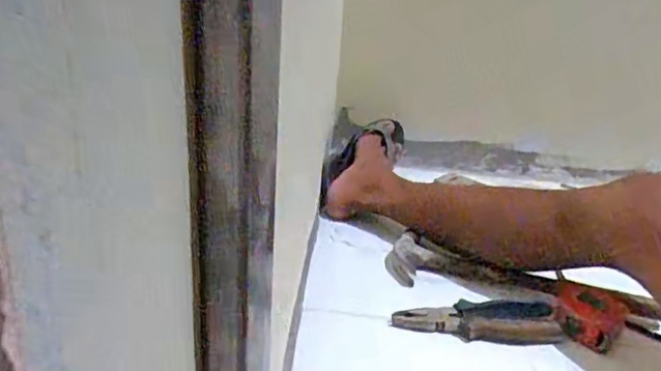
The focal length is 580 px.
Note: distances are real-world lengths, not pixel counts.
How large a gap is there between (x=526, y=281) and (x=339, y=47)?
0.450m

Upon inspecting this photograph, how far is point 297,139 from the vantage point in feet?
3.517

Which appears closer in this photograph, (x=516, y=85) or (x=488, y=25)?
(x=488, y=25)

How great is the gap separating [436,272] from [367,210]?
0.156 meters

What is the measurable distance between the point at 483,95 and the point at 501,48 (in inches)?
4.76

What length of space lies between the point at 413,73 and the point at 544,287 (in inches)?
19.10

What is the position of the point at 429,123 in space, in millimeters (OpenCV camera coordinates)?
(201, -125, 1182)

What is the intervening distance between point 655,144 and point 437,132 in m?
0.405

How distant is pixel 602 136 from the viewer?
1095 millimetres

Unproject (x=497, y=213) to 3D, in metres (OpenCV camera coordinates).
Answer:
(0.225, 0.038, 0.781)

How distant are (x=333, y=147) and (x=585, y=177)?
0.494 m

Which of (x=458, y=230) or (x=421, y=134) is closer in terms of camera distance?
(x=458, y=230)

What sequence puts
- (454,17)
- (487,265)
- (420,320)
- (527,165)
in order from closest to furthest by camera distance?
1. (420,320)
2. (487,265)
3. (454,17)
4. (527,165)

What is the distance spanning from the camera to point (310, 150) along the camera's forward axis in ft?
3.634

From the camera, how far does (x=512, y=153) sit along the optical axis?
1.103 meters

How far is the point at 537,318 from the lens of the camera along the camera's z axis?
2.215ft

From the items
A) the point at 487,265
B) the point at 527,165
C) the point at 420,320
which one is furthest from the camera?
the point at 527,165

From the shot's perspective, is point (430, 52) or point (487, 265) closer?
point (487, 265)

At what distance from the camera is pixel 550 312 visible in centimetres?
68.9

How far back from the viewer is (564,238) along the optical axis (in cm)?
74.0

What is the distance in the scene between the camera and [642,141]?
1.095m

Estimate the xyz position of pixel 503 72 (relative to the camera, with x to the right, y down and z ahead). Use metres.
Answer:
(0.340, -0.223, 1.146)

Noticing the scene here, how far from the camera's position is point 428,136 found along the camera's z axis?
3.939 feet
